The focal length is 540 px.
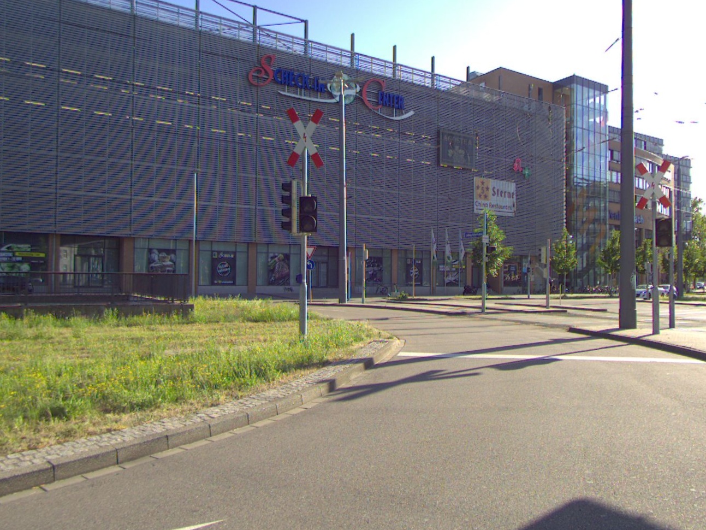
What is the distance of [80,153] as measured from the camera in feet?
131

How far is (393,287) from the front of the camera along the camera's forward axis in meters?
48.4

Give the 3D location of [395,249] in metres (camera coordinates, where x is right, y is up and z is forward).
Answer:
(4.46, 1.55, 57.34)

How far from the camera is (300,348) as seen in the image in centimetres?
886

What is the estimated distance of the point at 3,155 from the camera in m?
37.4

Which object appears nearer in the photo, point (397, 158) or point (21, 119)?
point (21, 119)

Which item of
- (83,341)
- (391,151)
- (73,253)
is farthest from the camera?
(391,151)

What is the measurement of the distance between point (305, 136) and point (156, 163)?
1396 inches

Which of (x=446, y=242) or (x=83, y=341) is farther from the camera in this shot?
(x=446, y=242)

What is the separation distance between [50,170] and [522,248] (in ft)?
170

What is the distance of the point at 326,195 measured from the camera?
5259cm

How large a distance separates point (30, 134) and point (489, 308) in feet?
114

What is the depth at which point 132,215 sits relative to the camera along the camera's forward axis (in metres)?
42.1

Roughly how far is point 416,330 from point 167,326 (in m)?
6.99

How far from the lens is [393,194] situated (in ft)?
186

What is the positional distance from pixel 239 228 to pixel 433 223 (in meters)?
22.7

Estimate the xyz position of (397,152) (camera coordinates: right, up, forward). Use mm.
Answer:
(5302, 12887, 64027)

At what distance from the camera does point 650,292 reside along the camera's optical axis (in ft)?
163

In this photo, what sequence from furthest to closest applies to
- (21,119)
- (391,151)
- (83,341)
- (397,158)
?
1. (397,158)
2. (391,151)
3. (21,119)
4. (83,341)

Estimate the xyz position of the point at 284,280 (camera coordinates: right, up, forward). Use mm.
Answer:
(-6408, -1349, 50179)

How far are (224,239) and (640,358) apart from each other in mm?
40682

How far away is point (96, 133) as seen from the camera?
4090cm

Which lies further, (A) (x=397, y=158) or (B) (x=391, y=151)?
(A) (x=397, y=158)
